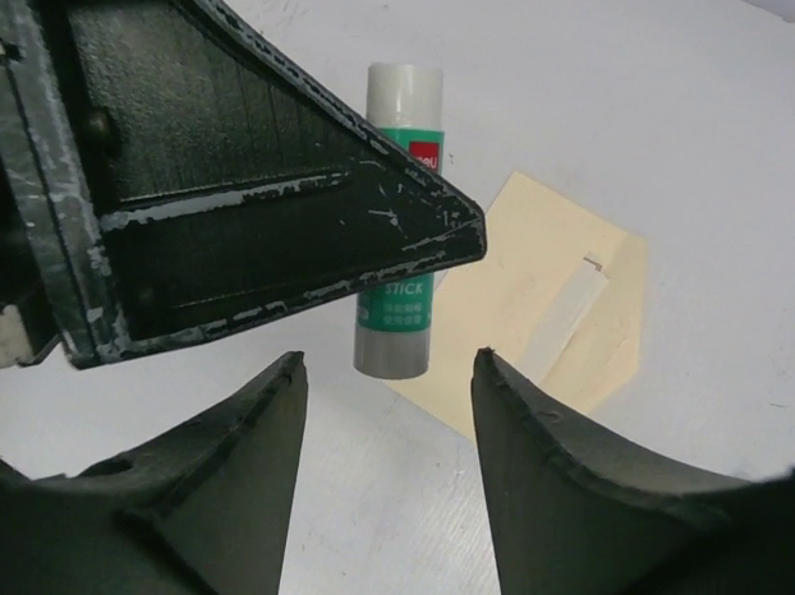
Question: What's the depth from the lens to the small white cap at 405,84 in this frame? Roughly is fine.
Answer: 12 cm

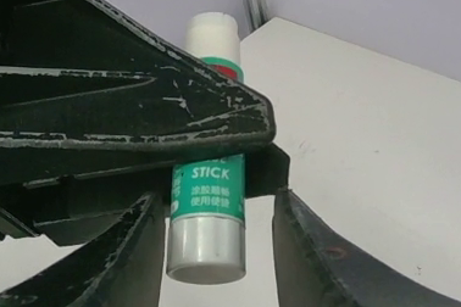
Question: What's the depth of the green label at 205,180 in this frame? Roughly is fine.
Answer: 13 cm

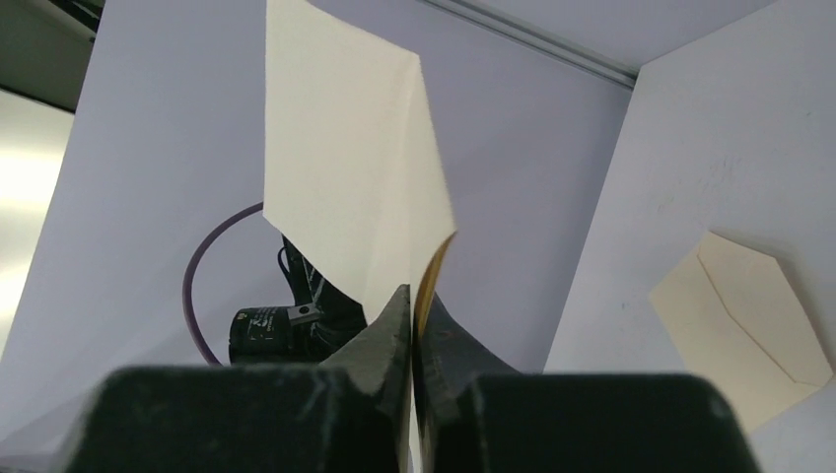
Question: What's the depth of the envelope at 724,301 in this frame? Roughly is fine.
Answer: 50 cm

